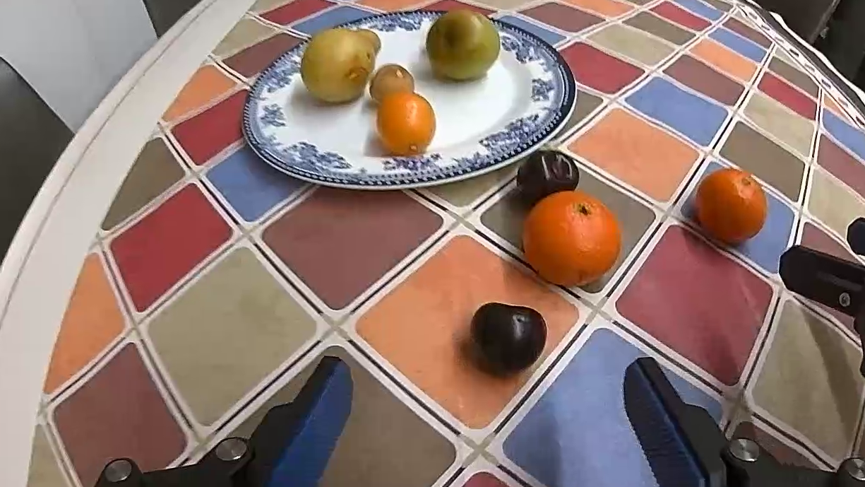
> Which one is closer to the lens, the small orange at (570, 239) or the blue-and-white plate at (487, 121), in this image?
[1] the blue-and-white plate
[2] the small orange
[2]
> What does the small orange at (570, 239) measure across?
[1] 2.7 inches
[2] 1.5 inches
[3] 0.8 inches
[2]
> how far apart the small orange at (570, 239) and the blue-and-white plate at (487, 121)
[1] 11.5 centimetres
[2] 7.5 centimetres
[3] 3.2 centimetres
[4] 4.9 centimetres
[1]
